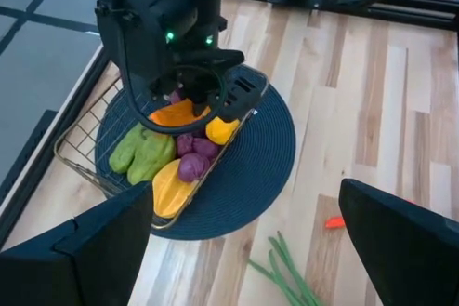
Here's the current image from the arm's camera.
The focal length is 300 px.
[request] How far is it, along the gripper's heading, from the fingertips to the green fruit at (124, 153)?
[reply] 15.2 inches.
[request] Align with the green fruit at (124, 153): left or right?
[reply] Left.
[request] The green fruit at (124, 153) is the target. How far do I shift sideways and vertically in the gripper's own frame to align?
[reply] 6.9 inches to the left, 5.6 inches down.
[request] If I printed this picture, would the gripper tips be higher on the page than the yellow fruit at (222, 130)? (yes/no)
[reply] No.
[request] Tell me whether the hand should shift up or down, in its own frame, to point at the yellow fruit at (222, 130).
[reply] Down.
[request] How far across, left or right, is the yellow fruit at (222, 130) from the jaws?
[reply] 0.2 inches to the left.
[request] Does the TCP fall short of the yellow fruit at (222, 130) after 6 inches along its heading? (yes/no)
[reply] Yes.
